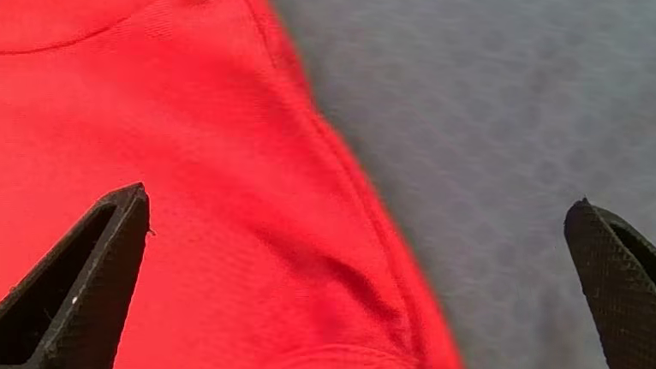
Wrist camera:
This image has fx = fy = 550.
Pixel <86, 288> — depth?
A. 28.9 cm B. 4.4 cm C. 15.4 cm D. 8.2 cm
D
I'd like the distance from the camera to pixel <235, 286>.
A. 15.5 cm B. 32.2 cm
A
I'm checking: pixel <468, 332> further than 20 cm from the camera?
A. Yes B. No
B
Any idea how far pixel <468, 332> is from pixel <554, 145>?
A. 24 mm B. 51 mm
B
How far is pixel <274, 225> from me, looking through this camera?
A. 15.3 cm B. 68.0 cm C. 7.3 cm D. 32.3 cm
A
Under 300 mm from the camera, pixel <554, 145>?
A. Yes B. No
A
